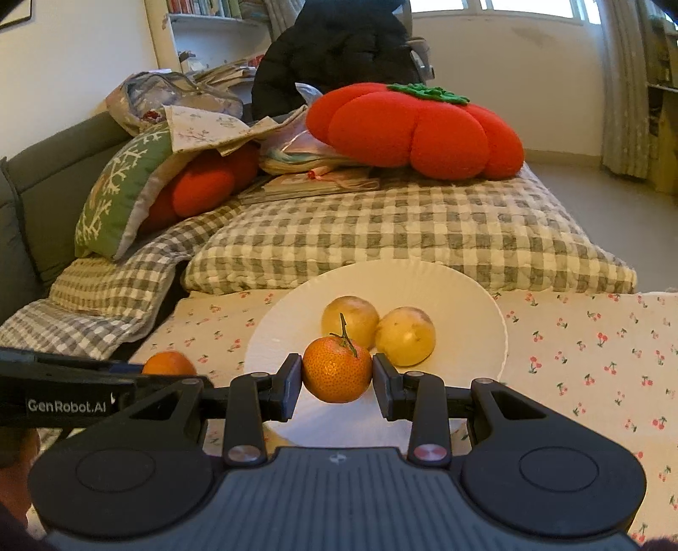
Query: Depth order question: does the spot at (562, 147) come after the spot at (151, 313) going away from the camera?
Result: Yep
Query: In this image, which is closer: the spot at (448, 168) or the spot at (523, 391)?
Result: The spot at (523, 391)
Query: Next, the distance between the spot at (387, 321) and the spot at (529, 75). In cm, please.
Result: 223.8 cm
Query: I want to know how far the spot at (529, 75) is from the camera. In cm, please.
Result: 143.8 cm
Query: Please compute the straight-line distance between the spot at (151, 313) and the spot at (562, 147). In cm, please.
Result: 245.4 cm
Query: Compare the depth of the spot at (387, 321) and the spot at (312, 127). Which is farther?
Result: The spot at (312, 127)
